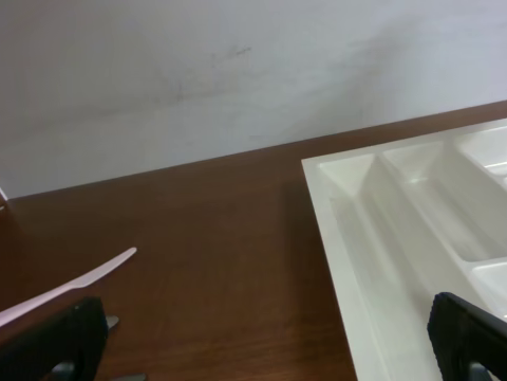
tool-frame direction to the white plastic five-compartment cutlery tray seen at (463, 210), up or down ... Down.
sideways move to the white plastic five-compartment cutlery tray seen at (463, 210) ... Right by 20.5cm.
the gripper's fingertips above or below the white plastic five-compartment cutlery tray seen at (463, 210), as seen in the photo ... Below.
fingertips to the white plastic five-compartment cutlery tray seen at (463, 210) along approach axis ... 24.8cm.
